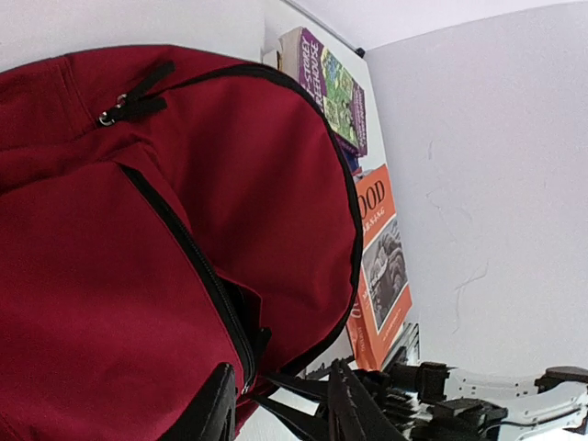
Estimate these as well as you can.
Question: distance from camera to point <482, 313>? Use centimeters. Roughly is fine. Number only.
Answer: 64

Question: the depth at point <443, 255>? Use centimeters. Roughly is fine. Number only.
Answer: 70

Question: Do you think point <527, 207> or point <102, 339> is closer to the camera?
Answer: point <102, 339>

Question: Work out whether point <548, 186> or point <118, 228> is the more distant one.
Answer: point <548, 186>

